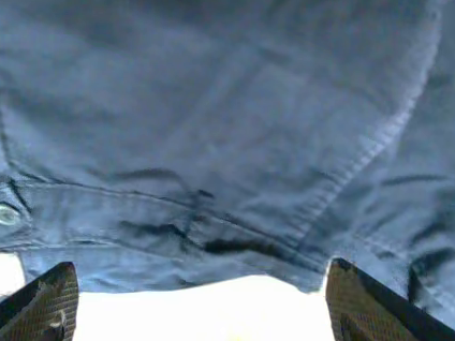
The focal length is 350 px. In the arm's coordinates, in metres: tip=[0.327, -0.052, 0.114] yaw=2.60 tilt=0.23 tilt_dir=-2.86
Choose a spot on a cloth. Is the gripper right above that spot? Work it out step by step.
Cloth: pixel (175, 129)
Where the gripper would land: (169, 165)
Gap right in the picture ~ 0.004 m
Gap up in the picture ~ 0.022 m
Picture right, in the arm's axes = (cos(yaw), sin(yaw)) = (cos(2.60), sin(2.60)) = (-0.857, 0.516)
Picture up, in the arm's axes = (-sin(yaw), cos(yaw)) = (-0.516, -0.857)
Move = gap right * picture right + gap up * picture up = 0.004 * (-0.857, 0.516) + 0.022 * (-0.516, -0.857) = (-0.015, -0.017) m
Goal = tip + move = (0.327, -0.052) + (-0.015, -0.017) = (0.312, -0.069) m
Length of the move = sqrt((-0.015)**2 + (-0.017)**2) = 0.023 m
Lined up (within 0.02 m)? 0.023 >= 0.02, so no
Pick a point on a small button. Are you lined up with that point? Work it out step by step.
Small button: pixel (5, 216)
Where the gripper would land: (169, 165)
Gap right in the picture ~ -0.099 m
Gap up in the picture ~ -0.029 m
Picture right, in the arm's axes = (cos(yaw), sin(yaw)) = (cos(2.60), sin(2.60)) = (-0.857, 0.516)
Picture up, in the arm's axes = (-sin(yaw), cos(yaw)) = (-0.516, -0.857)
Move = gap right * picture right + gap up * picture up = -0.099 * (-0.857, 0.516) + (-0.029) * (-0.516, -0.857) = (0.100, -0.026) m
Goal = tip + move = (0.327, -0.052) + (0.100, -0.026) = (0.427, -0.078) m
Length of the move = sqrt(0.100**2 + (-0.026)**2) = 0.103 m
Lined up (within 0.02 m)? 0.103 >= 0.02, so no
